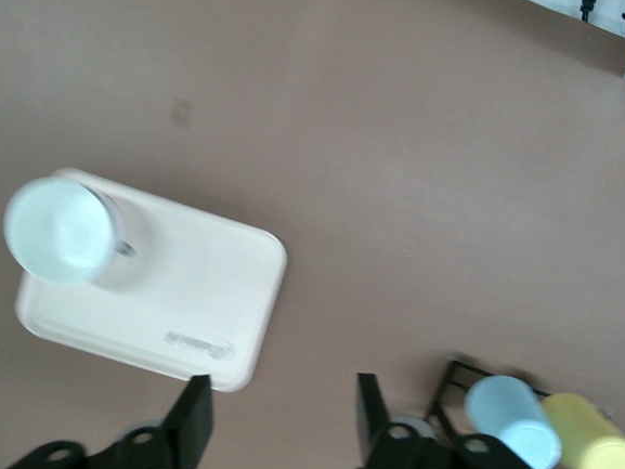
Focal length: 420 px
Question: What is the depth value of the spot at pixel <18, 7>? (Unit: inches)
Answer: roughly 19.5 inches

Question: distance camera the spot at pixel <542, 406>
(Unit: inches)
Answer: roughly 19.0 inches

Question: Can you estimate how far the spot at pixel <476, 356> is from the spot at pixel <18, 7>? (Unit: inches)
Answer: roughly 28.2 inches

Question: Guess how far the spot at pixel <89, 215> is from the lens. (Unit: inches)
Answer: roughly 20.0 inches

Question: At what distance from the camera does the spot at pixel <476, 356> appear? (Unit: inches)
Answer: roughly 21.9 inches

